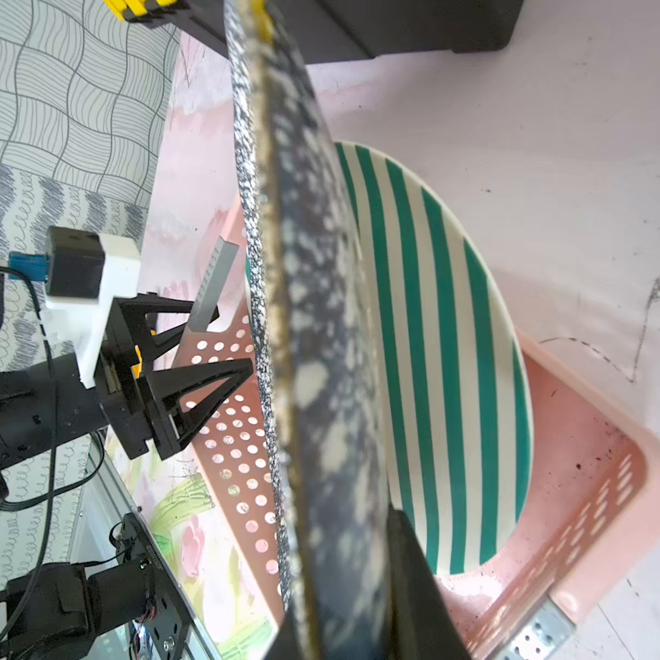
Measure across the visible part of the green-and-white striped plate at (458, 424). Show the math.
Physical size ≈ 17.9 cm
Edges: (418, 177), (478, 565)
Size in the image = √((478 - 418)² + (565 - 177)²) = 393 px
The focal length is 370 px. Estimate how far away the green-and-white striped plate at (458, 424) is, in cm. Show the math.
Distance = focal length × physical size / size in the image = 370 × 17.9 / 393 = 16.9 cm
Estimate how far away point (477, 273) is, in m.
0.15
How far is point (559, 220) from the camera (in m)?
0.22
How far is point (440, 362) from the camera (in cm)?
17.8
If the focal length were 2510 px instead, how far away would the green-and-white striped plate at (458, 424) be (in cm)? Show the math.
Distance = focal length × physical size / size in the image = 2510 × 17.9 / 393 = 114.3 cm
